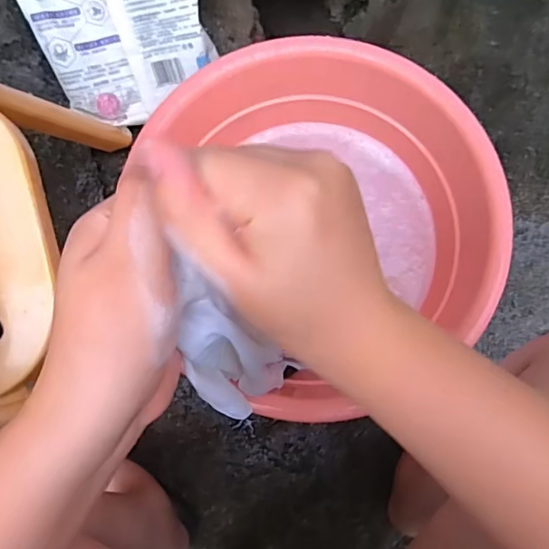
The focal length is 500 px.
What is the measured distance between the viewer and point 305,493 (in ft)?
2.163

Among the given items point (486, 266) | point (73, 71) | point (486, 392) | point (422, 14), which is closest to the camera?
point (486, 392)

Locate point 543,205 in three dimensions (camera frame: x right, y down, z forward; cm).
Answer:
(37.7, -9.4, 69.4)

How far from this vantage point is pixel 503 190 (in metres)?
0.575

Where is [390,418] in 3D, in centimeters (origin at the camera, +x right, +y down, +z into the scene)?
(5.0, 6.2, 21.1)

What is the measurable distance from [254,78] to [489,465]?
0.542 m

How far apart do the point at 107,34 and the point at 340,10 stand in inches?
17.12

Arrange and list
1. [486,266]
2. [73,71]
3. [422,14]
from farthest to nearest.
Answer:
[422,14], [73,71], [486,266]

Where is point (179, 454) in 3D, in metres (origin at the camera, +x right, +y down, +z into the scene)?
(-0.125, 0.245, 0.674)

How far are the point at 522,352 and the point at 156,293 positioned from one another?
0.274 meters

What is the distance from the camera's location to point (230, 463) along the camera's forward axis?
0.672m

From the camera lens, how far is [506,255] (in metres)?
0.561

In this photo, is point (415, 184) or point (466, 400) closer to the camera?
point (466, 400)

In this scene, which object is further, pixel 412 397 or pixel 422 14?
pixel 422 14

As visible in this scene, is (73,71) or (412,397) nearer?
(412,397)

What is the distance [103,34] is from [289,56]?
0.244 metres

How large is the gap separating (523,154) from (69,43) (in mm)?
623

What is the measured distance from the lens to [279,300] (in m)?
0.186

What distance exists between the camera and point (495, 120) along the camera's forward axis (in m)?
0.721

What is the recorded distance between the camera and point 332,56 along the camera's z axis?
61.5 centimetres

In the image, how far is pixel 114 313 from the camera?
192 mm

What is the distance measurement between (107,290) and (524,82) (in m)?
0.735

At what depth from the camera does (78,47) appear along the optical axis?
0.659 meters
